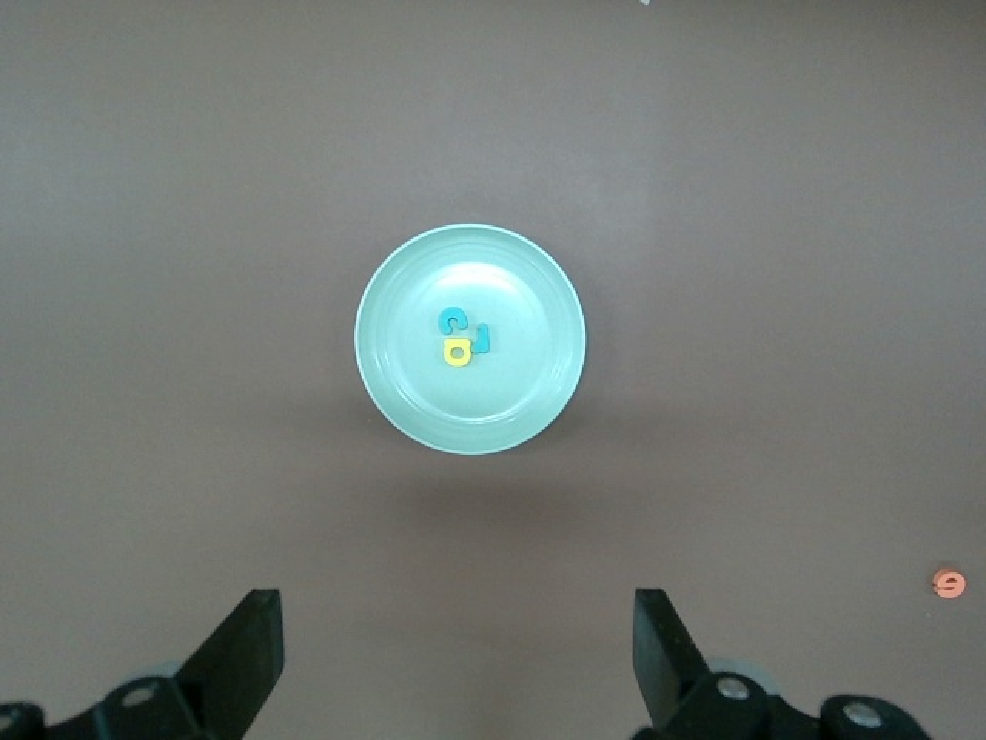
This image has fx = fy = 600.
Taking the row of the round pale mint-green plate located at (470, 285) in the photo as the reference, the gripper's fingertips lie below it.
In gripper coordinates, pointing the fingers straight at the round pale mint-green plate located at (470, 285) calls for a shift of 1.4 centimeters to the left and 11.0 centimeters up.
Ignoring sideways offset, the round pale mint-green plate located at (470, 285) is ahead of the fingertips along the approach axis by 37.0 centimeters.
